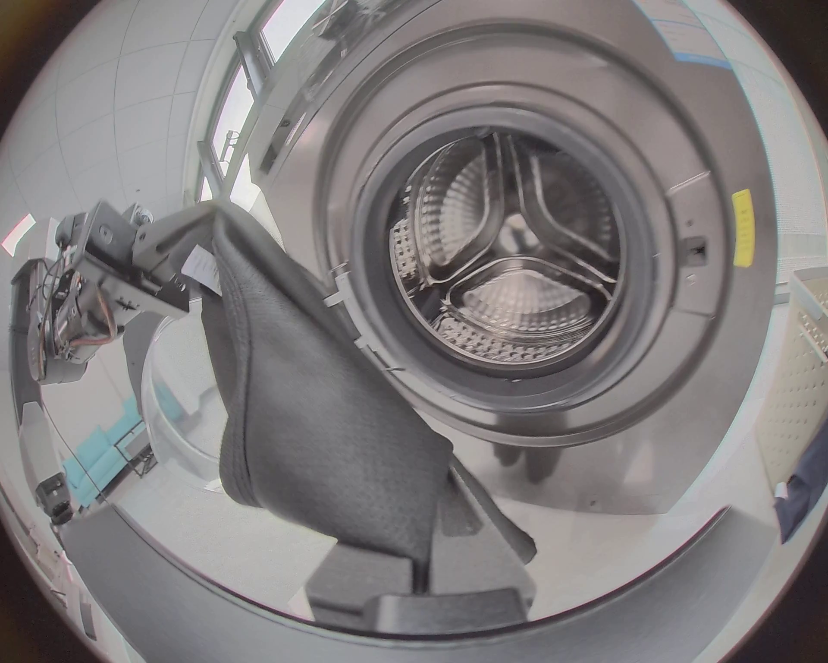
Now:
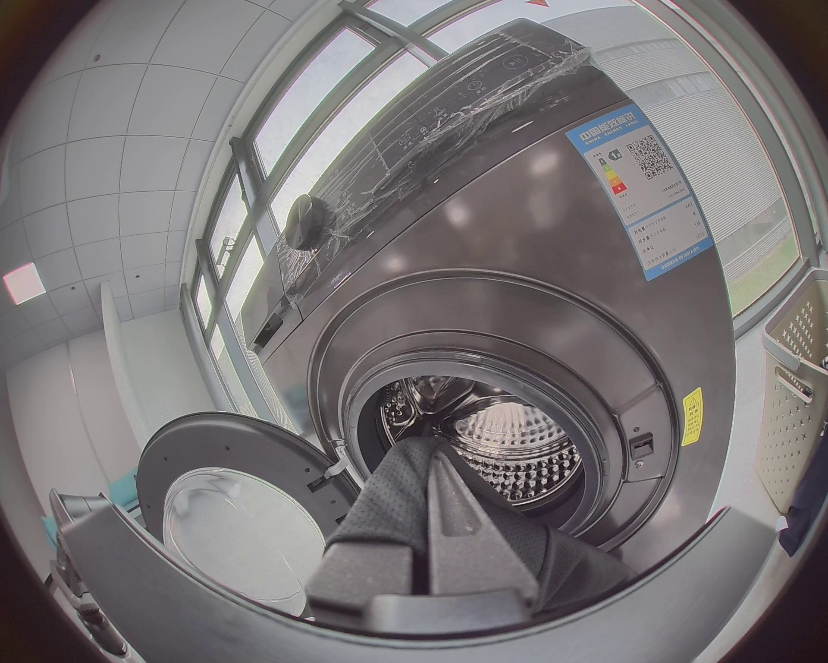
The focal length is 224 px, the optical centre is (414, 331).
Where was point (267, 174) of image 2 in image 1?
[275, 60]
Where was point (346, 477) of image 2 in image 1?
[345, 313]
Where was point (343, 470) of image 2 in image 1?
[341, 302]
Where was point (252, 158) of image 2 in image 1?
[259, 48]
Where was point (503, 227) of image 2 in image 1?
out of view
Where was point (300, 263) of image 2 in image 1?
[323, 51]
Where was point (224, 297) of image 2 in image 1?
[228, 194]
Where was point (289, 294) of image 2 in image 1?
[305, 86]
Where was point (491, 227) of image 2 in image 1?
out of view
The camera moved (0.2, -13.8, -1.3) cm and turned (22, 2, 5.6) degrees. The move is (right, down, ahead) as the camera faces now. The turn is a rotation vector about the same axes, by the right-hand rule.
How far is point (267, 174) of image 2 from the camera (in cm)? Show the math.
Same point in image 1: (275, 60)
Lens distortion: too large to triangulate
Estimated depth ≈ 133.9 cm
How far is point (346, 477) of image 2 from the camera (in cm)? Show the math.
Same point in image 1: (345, 313)
Lens distortion: too large to triangulate
Estimated depth ≈ 32.0 cm
